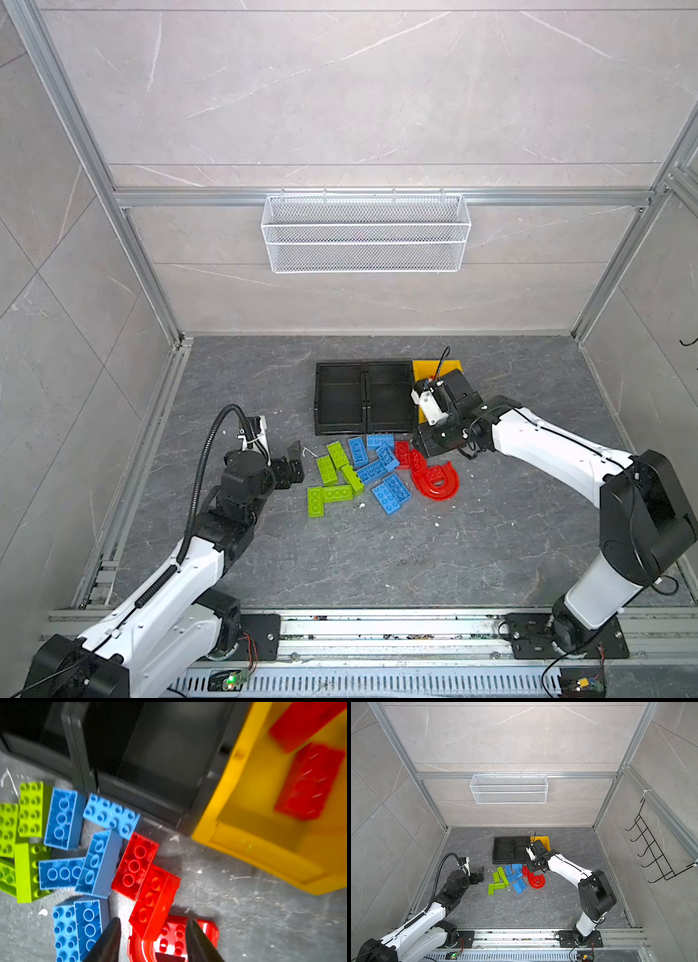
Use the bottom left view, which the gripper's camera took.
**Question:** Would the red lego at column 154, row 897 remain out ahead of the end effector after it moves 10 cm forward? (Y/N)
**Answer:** N.

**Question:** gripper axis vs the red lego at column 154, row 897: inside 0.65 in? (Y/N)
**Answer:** N.

